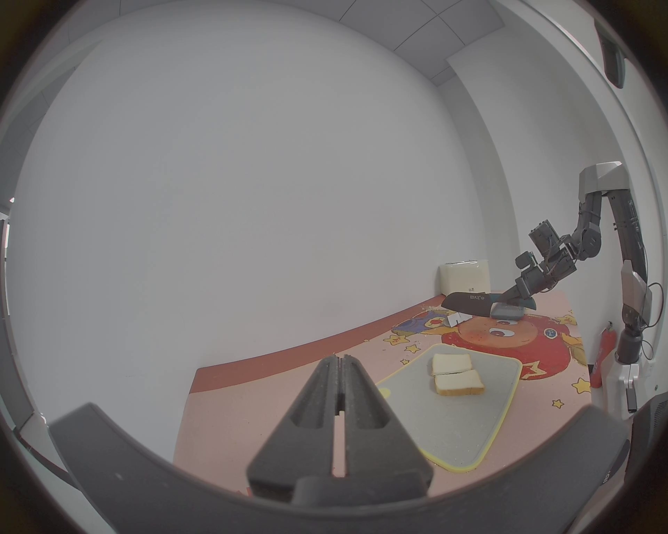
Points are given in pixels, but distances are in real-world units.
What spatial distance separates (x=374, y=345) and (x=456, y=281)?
55.2cm

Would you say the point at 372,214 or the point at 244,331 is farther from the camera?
the point at 372,214

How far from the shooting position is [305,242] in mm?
504

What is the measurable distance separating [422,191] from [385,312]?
2.000ft

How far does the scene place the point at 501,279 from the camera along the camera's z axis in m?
1.125

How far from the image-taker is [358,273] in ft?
1.920

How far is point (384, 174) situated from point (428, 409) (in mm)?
751

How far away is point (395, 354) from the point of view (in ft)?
1.215

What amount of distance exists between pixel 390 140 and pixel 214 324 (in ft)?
3.165

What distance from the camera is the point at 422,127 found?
0.871m

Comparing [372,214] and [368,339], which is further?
[372,214]

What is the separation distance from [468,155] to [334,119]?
1372mm

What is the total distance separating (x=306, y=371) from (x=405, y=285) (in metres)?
0.508

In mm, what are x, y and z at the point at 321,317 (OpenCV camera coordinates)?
(-33, 149, 515)

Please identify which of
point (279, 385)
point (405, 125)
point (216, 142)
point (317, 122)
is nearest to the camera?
point (279, 385)

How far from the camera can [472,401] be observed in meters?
0.180

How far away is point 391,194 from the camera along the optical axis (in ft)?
2.252

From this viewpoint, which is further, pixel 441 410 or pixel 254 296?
pixel 254 296

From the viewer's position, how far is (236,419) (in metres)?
0.208

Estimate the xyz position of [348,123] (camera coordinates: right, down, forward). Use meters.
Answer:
(0.061, -0.564, 0.603)

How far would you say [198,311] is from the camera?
0.363 metres

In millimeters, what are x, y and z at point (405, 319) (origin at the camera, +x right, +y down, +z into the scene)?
(247, 183, 579)

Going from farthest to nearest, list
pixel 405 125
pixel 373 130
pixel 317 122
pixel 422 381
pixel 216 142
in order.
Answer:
1. pixel 405 125
2. pixel 373 130
3. pixel 317 122
4. pixel 216 142
5. pixel 422 381
